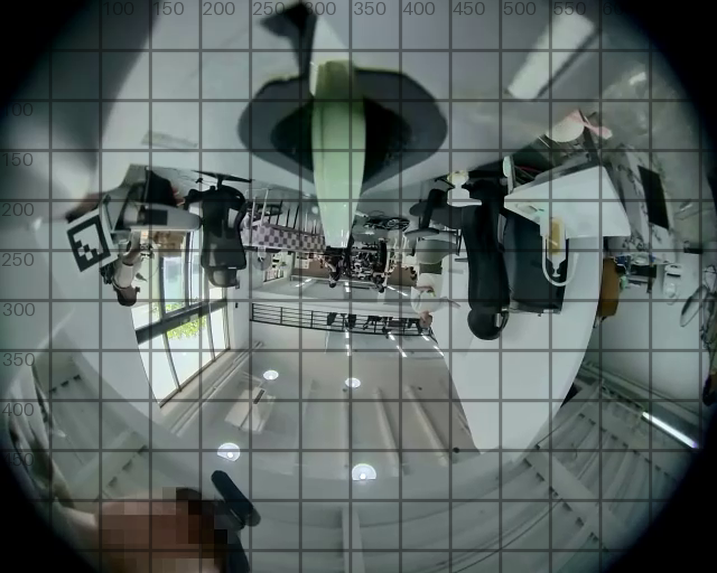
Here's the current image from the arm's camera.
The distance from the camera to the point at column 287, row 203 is 2.33 m.
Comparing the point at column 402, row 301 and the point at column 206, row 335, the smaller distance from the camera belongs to the point at column 206, row 335.
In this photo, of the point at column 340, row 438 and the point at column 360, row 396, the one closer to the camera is the point at column 340, row 438.
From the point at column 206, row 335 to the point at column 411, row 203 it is 5.99 m.
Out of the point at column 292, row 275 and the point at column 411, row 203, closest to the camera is the point at column 411, row 203.
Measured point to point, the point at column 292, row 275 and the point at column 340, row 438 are 7.10 m apart.
